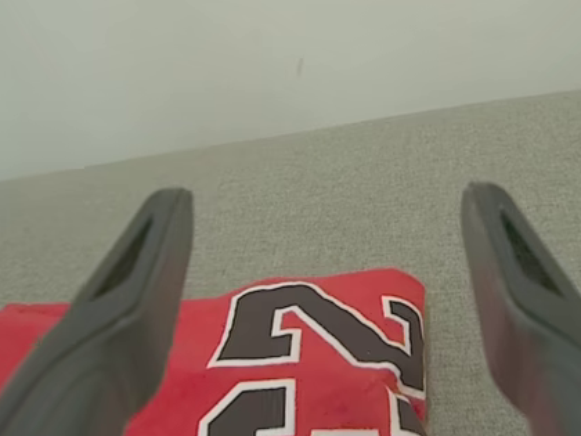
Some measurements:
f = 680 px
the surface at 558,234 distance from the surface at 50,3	524 mm
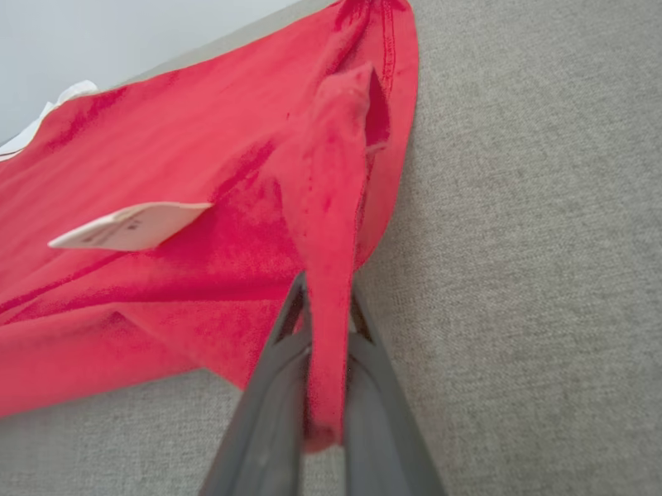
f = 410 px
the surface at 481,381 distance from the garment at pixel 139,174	203 mm
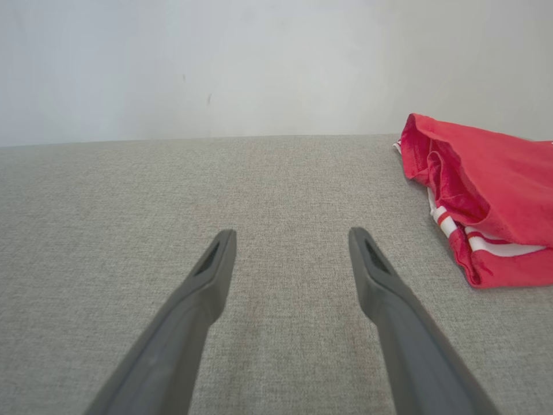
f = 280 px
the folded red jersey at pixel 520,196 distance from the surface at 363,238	142 mm
